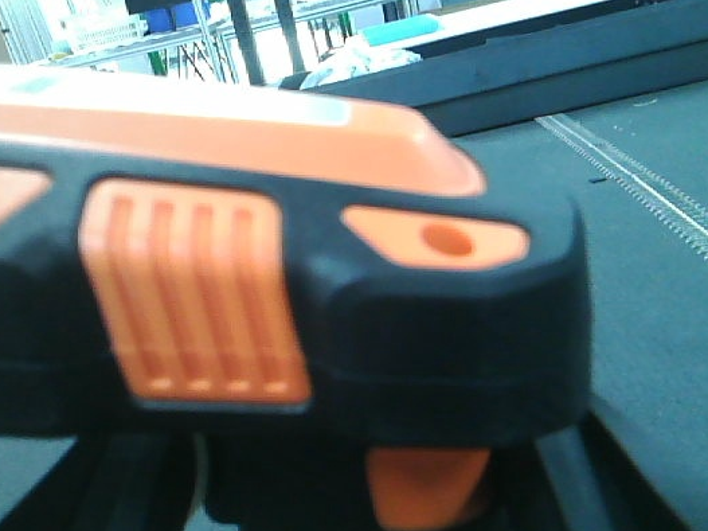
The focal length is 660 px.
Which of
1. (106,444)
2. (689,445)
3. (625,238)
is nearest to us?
(106,444)

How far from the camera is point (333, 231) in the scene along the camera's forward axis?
0.063 meters

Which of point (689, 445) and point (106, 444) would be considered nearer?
point (106, 444)

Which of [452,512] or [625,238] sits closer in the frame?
[452,512]

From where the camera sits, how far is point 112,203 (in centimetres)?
6.2

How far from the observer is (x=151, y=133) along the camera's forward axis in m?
0.069

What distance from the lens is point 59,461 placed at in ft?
0.288

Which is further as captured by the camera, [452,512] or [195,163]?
[452,512]

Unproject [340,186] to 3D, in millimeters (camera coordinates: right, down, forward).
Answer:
(-1, -8, 68)

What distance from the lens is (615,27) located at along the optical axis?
677mm

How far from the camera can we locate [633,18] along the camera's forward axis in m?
0.693

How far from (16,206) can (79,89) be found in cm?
2.3

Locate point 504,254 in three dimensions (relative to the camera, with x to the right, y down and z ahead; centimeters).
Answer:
(1.4, -0.1, 6.3)

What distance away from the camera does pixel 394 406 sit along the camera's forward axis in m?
0.064

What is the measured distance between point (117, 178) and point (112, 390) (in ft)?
0.068

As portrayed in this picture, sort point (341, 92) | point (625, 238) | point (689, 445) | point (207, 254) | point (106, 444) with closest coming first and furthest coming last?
point (207, 254) → point (106, 444) → point (689, 445) → point (625, 238) → point (341, 92)

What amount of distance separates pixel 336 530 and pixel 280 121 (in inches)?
2.24

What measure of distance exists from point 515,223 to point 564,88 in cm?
69.1

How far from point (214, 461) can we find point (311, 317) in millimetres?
45

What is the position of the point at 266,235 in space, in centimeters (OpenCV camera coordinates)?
(-0.8, -0.3, 6.2)

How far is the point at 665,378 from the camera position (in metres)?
0.296

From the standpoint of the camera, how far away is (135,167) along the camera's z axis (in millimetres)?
65
